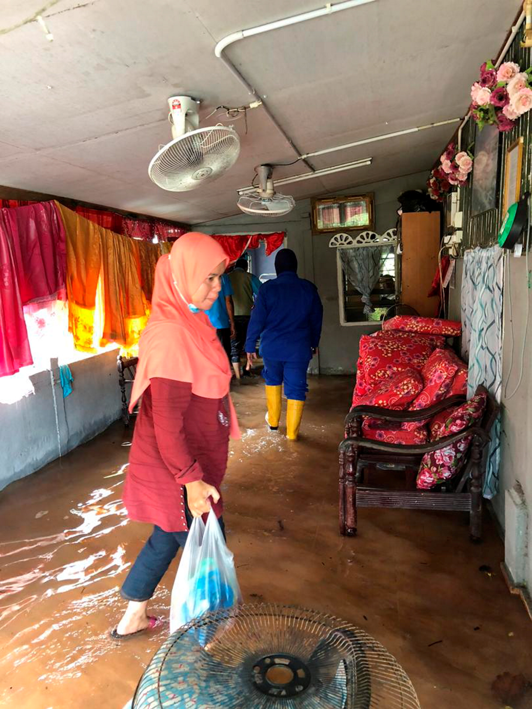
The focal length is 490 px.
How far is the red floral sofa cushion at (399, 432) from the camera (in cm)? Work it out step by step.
Opposite edges: (362, 430), (427, 434)
Real size: about 38.6 cm
Size in the image = sqrt((427 - 362)^2 + (434 - 430)^2) = 65 px
Distance = focal length * real size / size in the image = 490 * 38.6 / 65 = 291.0 cm
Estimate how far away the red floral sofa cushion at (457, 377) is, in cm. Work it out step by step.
Opposite edges: (456, 356), (450, 396)
Real size: about 24.3 cm
Size in the image = sqrt((456 - 450)^2 + (396 - 356)^2) = 40 px
Distance = focal length * real size / size in the image = 490 * 24.3 / 40 = 297.7 cm
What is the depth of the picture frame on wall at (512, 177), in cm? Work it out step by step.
Opposite edges: (522, 137), (503, 217)
Real size: about 37.8 cm
Size in the image = sqrt((522 - 503)^2 + (217 - 137)^2) = 82 px
Distance = focal length * real size / size in the image = 490 * 37.8 / 82 = 225.9 cm
